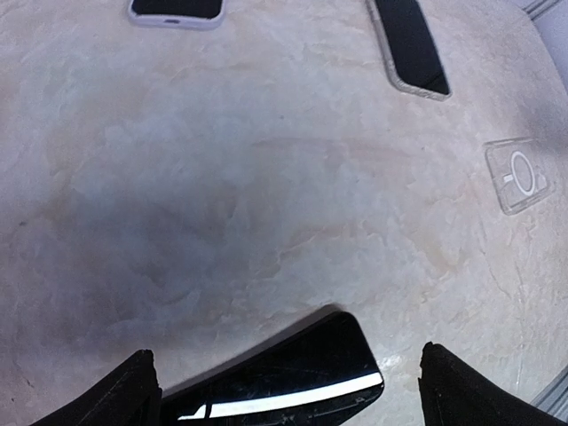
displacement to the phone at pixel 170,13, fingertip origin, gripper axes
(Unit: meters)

Left: 0.084 meters, up: 0.136 meters, forward: 0.171 meters

